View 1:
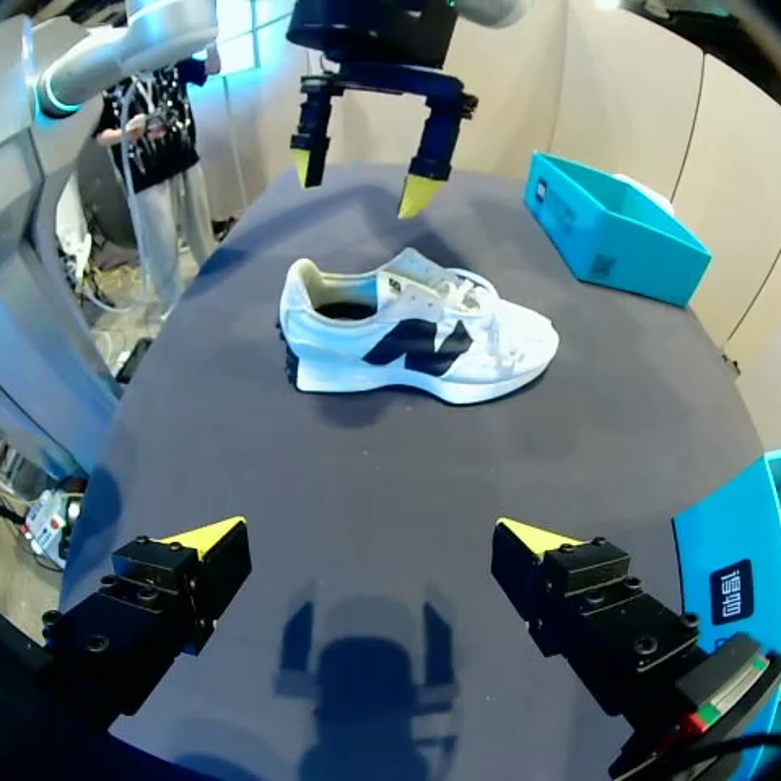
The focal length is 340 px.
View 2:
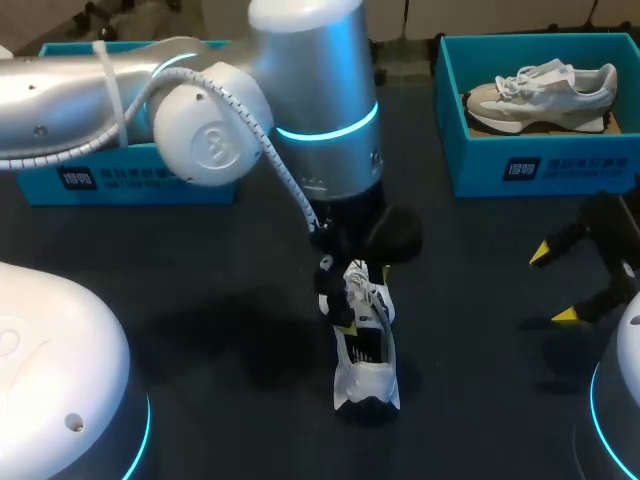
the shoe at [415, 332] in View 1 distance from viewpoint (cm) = 29.2
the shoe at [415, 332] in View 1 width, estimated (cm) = 13.2
